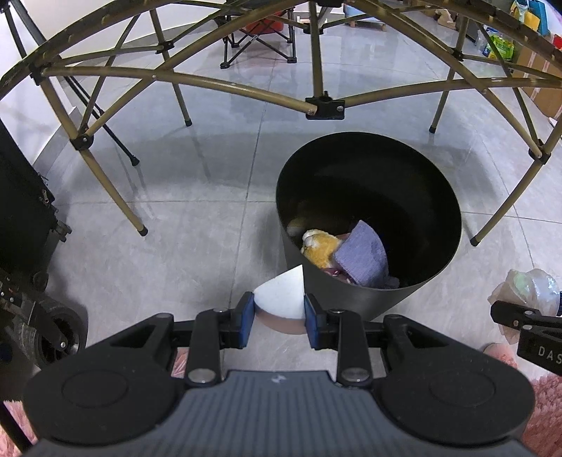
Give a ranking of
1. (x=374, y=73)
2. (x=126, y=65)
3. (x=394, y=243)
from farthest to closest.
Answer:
(x=126, y=65) → (x=374, y=73) → (x=394, y=243)

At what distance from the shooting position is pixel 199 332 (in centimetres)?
8.2

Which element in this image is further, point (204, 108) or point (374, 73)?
point (374, 73)

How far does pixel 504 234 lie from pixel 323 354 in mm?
582

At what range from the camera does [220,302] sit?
49.5cm

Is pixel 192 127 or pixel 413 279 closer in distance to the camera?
pixel 413 279

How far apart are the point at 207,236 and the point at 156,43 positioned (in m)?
1.90

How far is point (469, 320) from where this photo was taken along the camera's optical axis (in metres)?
0.43

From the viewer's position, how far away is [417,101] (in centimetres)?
81.9

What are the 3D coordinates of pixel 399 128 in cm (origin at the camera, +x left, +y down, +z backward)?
(-38.0, -33.9, -72.6)

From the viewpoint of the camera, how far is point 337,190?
404 mm

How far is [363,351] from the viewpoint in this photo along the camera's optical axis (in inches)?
2.80

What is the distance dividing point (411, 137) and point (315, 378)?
2.735 feet

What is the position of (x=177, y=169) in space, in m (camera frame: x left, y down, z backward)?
(0.289, -0.186, -0.685)

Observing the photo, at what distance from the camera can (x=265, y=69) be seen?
965 mm

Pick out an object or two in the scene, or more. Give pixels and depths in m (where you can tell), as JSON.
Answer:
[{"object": "black round trash bin", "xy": [374, 296], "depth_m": 0.231}, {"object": "black wheeled case", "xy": [25, 225]}, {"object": "purple cloth", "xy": [362, 256], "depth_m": 0.379}]

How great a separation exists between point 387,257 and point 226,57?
1.12m

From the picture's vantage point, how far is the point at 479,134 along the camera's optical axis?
2.384ft
